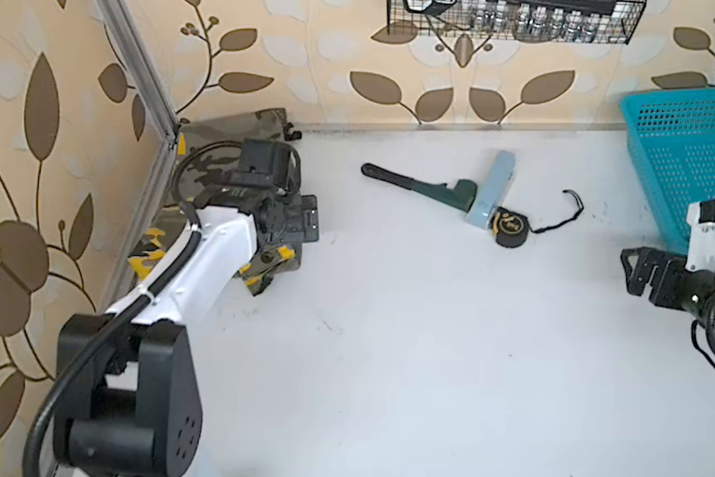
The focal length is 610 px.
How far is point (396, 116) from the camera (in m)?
1.241
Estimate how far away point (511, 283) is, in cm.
102.6
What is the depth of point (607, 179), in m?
1.146
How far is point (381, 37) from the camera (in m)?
1.101
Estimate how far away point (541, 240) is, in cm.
106.2
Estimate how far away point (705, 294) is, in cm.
72.3
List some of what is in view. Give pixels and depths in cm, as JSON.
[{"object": "small black tape measure", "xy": [509, 228], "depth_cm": 103.9}]
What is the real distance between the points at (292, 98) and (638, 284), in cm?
74.5
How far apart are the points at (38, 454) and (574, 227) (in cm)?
87.2
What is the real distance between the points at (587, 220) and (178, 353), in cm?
79.9
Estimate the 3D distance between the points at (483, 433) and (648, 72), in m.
0.733
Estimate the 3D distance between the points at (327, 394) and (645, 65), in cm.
85.8
